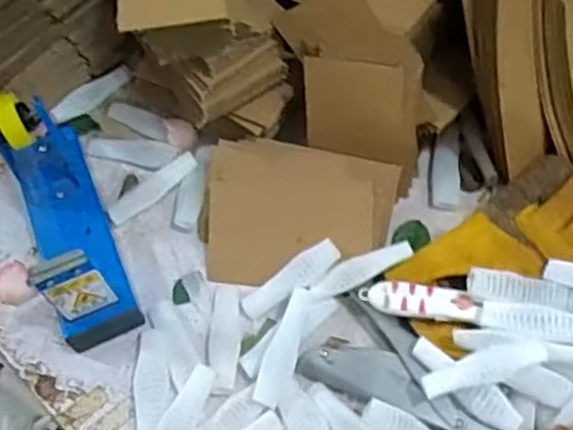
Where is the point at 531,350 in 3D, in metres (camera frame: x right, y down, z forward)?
(0.174, 0.095, 0.501)

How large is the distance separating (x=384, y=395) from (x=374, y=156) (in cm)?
19.0

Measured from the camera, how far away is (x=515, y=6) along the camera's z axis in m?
0.489

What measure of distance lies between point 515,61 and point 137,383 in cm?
38.3

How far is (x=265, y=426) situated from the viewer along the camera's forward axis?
1.748 ft

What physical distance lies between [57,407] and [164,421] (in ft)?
0.302

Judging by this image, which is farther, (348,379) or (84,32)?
(84,32)

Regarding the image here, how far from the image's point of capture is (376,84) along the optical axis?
545mm

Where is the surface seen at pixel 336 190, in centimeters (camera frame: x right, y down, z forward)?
(4.2, -2.1, 59.4)

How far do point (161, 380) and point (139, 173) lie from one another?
20.5cm

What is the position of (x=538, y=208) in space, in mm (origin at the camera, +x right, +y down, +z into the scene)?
(210, -5, 584)

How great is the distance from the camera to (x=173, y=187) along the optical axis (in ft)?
2.135

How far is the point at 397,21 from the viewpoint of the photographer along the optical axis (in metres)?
0.561

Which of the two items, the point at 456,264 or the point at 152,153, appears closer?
the point at 456,264

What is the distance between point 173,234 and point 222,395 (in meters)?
0.155

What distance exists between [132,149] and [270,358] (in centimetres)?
26.3

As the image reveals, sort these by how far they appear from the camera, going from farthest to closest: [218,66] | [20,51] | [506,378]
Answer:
1. [20,51]
2. [218,66]
3. [506,378]

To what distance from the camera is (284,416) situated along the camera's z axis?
53.6 cm

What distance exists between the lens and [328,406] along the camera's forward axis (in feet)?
1.769

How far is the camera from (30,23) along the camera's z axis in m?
0.624

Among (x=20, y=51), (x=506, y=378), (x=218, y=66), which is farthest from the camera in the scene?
(x=20, y=51)

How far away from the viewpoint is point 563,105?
0.558 metres

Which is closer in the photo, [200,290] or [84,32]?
[200,290]
